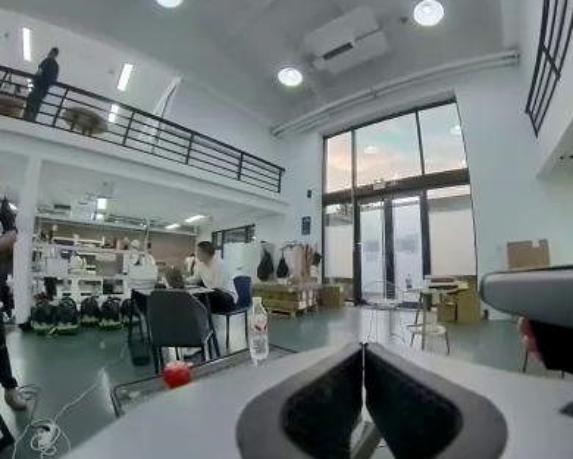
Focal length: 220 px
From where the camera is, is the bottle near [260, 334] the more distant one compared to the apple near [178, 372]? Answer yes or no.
yes
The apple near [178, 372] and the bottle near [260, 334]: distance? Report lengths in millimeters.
310 millimeters
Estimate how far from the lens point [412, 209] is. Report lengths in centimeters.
391 centimeters
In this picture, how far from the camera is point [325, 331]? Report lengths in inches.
117 inches
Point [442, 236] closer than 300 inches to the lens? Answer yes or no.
yes
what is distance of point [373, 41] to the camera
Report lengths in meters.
3.33 meters
